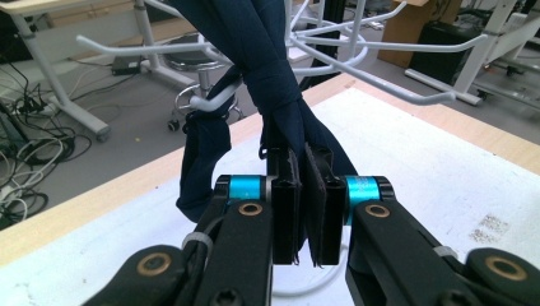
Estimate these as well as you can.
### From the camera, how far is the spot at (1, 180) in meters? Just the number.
1.137

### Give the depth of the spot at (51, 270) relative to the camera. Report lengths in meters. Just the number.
0.263

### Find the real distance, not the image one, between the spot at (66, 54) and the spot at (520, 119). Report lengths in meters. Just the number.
2.506

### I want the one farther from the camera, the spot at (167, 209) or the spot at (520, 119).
spot at (520, 119)

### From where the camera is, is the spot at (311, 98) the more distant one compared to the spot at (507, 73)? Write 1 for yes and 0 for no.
0

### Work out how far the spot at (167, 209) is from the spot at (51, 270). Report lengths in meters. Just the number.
0.117

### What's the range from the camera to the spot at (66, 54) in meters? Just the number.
1.400

